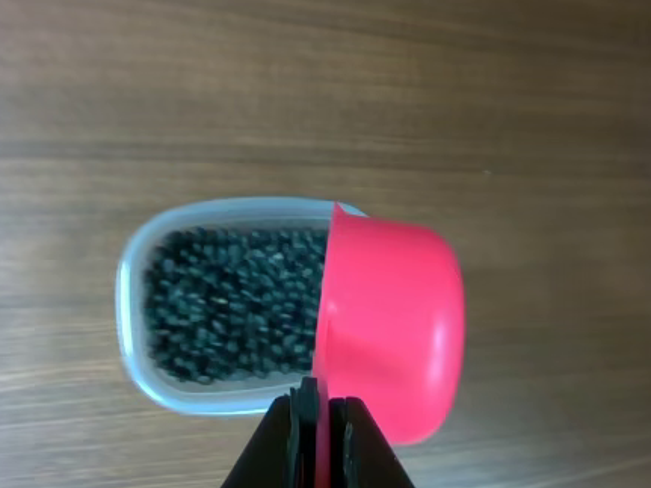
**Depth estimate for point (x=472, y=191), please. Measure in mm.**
421

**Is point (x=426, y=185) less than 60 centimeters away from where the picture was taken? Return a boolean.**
true

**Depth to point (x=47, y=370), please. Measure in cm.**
31.2

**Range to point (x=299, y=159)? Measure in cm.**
38.2

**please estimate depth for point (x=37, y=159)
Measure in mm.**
330

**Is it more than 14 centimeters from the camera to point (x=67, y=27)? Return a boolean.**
true

